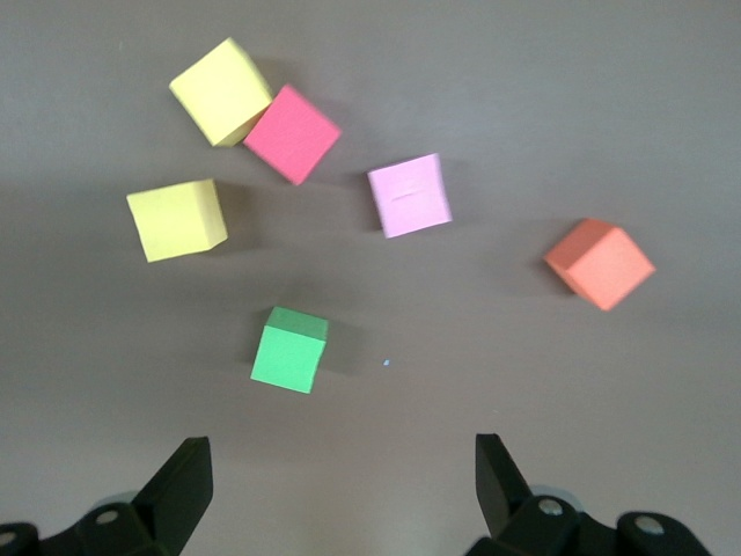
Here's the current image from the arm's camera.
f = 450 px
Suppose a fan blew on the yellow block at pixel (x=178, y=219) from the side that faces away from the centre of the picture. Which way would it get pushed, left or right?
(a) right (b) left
a

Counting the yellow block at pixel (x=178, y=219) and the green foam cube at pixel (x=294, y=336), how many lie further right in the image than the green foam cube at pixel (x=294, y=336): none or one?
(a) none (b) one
a

